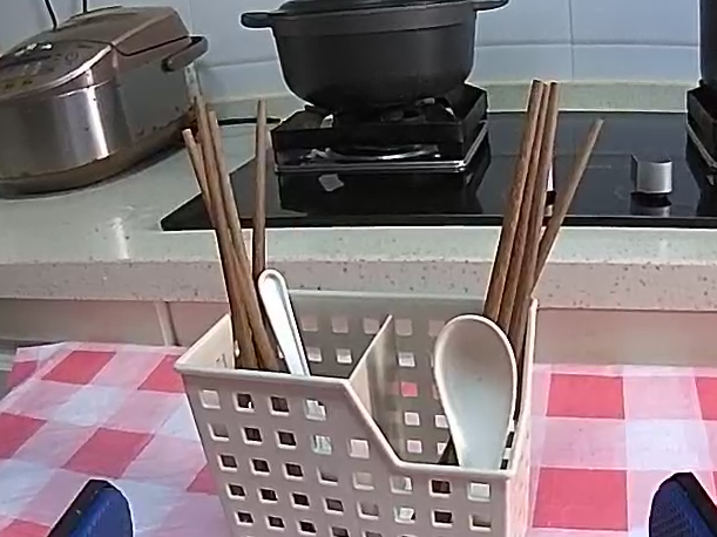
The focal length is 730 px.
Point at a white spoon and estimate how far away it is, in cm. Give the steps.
Pixel: (477, 373)
Endpoints: (439, 393), (516, 393)
Apparent size = 516 − 439 = 77 px
True size ≈ 3.4 cm
Distance = focal length × true size / apparent size = 730 × 3.4 / 77 = 32.2 cm
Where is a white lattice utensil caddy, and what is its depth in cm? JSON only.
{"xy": [339, 495], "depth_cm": 31.7}
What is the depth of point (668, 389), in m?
0.512
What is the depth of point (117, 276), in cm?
61.3
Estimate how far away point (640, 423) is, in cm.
48.0
